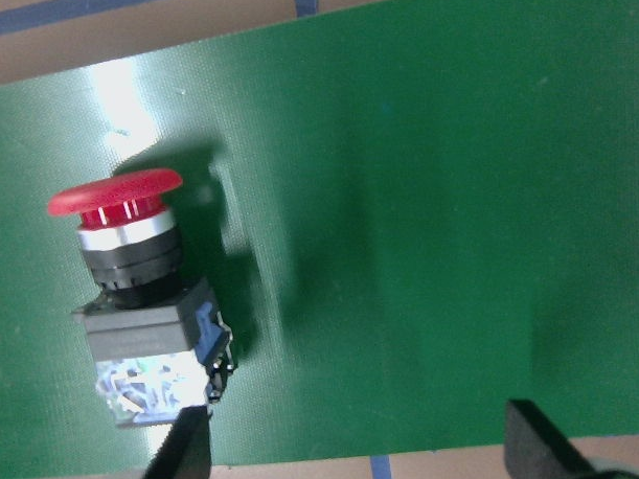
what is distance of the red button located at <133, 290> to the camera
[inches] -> 5.7
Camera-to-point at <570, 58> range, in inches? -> 5.6
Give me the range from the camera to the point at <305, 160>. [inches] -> 6.1
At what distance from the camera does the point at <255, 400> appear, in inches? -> 6.9
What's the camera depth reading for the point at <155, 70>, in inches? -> 6.1
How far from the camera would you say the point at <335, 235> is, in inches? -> 6.3
